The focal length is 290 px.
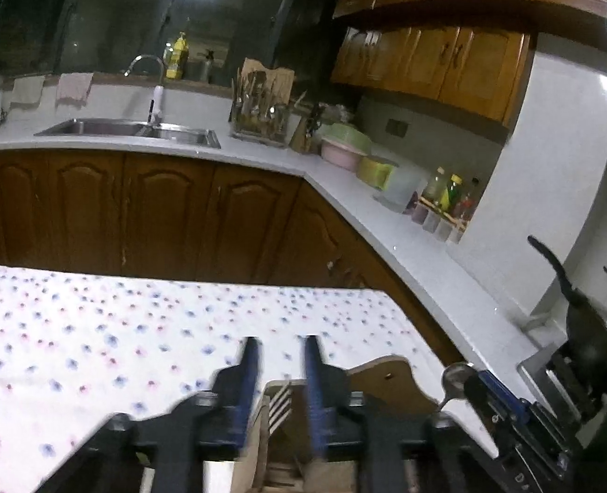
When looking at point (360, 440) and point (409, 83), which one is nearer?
point (360, 440)

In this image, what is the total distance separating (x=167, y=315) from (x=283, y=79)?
1.340 m

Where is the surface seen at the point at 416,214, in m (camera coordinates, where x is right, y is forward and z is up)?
(0.428, 1.029, 0.128)

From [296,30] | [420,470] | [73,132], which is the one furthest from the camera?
[296,30]

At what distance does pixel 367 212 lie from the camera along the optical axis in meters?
0.921

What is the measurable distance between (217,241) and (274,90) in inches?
30.88

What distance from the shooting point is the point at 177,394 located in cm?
26.0

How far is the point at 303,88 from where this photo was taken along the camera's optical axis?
1598mm

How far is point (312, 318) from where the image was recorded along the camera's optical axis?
0.454 m

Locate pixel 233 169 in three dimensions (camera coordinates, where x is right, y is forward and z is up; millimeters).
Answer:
(-262, 1052, 298)

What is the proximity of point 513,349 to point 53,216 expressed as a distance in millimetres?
1551

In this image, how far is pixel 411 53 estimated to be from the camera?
0.965 meters

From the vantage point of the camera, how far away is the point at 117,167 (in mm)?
869

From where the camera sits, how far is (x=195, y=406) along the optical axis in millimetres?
72

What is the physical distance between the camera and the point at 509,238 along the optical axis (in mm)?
671

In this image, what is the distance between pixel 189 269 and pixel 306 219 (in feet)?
1.868

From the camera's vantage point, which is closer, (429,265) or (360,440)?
(360,440)

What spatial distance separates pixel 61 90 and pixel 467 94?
1.812 meters

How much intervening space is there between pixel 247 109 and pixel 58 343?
1285 mm

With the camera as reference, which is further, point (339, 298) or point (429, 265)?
point (429, 265)

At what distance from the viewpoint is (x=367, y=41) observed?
48.51 inches

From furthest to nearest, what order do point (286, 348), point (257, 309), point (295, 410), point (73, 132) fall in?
point (73, 132), point (257, 309), point (286, 348), point (295, 410)

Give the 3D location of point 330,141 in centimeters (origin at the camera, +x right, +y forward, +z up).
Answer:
(15.0, 148.4, 56.9)
